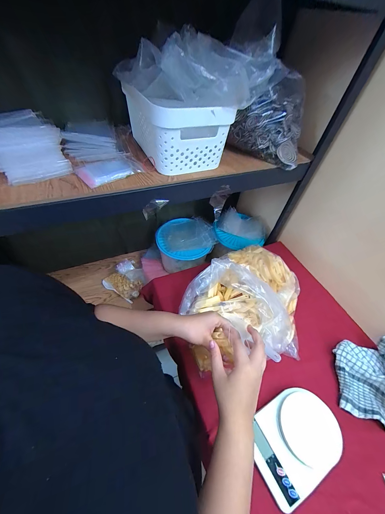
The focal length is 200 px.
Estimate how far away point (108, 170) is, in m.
0.402
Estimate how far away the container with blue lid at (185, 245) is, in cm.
77.3
